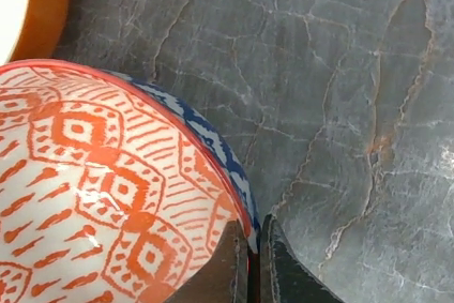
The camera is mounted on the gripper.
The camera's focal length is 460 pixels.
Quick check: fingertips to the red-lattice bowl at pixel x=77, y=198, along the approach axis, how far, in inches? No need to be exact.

Around 1 inch forward.

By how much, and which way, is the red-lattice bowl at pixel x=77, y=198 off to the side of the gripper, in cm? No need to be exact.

Just about 7 centimetres to the left.

